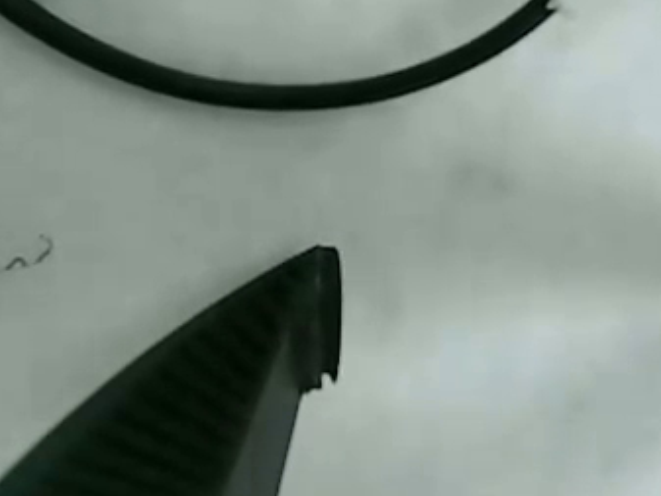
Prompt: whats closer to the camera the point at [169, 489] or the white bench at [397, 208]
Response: the point at [169, 489]

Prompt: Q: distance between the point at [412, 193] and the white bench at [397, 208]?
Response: around 0.3 centimeters

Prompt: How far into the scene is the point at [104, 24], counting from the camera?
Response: around 11.5 centimeters

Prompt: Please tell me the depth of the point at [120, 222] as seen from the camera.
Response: around 12.5 centimeters

